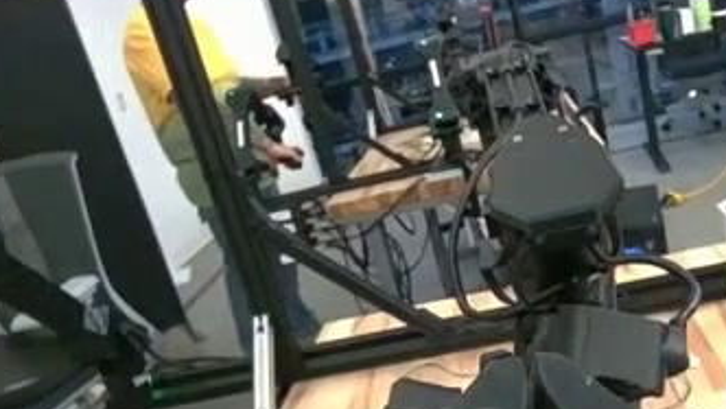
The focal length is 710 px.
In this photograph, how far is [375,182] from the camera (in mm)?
2064

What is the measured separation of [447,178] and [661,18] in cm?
280.5

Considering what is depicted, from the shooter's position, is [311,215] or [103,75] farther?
[103,75]

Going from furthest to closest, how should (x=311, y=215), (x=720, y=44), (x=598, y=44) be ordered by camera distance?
1. (x=598, y=44)
2. (x=720, y=44)
3. (x=311, y=215)

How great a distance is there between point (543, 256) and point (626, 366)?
0.073 m

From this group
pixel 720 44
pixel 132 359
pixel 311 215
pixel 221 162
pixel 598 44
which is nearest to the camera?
pixel 221 162

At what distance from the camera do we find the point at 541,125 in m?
0.381

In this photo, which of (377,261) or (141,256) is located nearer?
(377,261)

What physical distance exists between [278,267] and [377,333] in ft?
0.571

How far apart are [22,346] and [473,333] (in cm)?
176.8

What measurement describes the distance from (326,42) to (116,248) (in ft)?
6.215

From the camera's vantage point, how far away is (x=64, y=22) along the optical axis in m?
3.334

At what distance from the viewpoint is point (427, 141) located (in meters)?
2.439

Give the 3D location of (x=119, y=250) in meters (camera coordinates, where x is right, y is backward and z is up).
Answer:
(-1.116, -3.518, -0.223)

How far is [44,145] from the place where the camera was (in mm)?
3367

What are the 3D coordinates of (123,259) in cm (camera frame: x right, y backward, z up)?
(-109.9, -352.3, -26.5)

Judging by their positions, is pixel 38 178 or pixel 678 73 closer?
pixel 38 178

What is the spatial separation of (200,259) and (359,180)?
272.9 cm

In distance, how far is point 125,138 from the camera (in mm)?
3751

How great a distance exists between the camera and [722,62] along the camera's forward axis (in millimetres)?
4221

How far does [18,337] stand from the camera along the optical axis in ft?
7.727

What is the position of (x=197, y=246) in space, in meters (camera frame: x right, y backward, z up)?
(-0.963, -4.450, -0.258)

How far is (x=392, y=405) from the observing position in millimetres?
328
